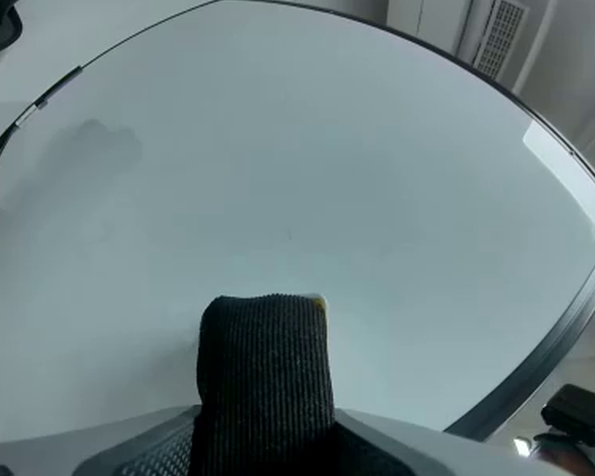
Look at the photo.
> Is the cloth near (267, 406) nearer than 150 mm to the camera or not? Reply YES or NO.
YES
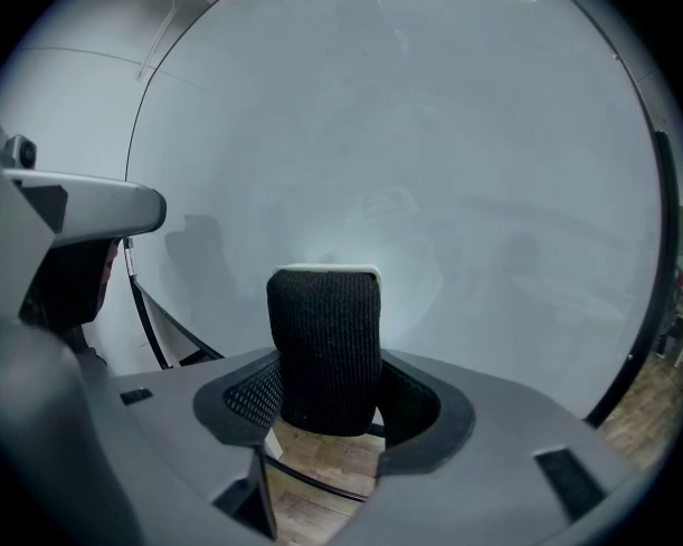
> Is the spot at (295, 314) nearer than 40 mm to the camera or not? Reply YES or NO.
NO
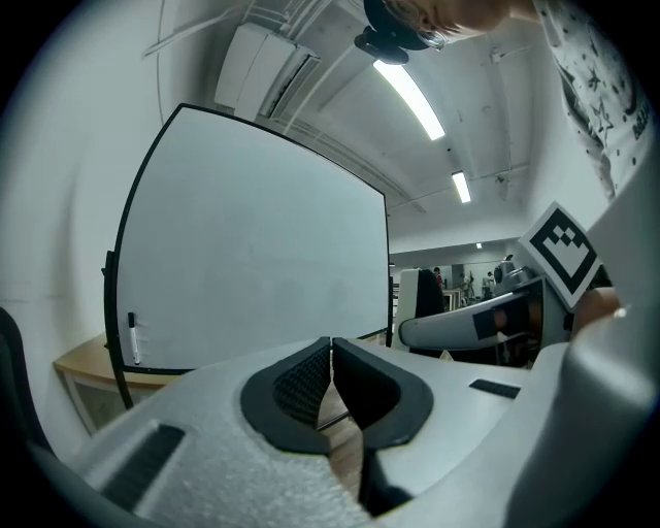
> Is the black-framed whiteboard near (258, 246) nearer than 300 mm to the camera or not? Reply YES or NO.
NO
